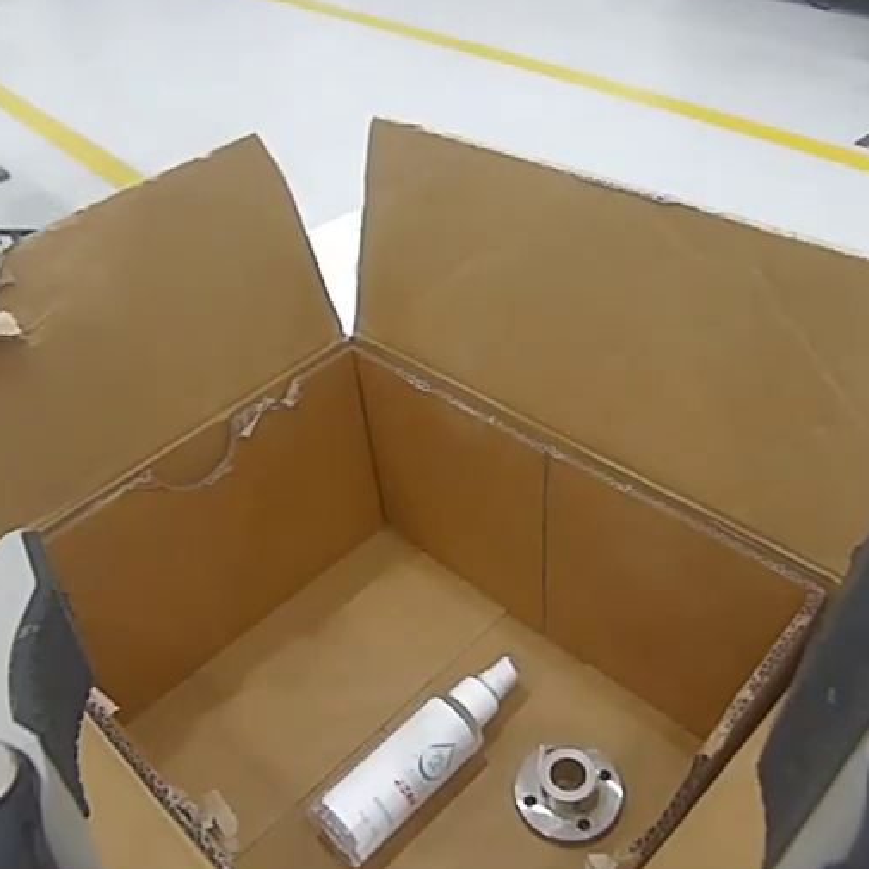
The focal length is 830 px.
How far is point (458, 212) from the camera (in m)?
0.413
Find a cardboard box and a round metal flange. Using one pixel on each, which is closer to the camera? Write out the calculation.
Cardboard box: pixel (604, 437), depth ≈ 39.3 cm
Round metal flange: pixel (567, 790), depth ≈ 44.0 cm
Depths: 39.3 < 44.0
Closer: cardboard box
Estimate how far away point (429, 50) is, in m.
3.060
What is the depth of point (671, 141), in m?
2.363
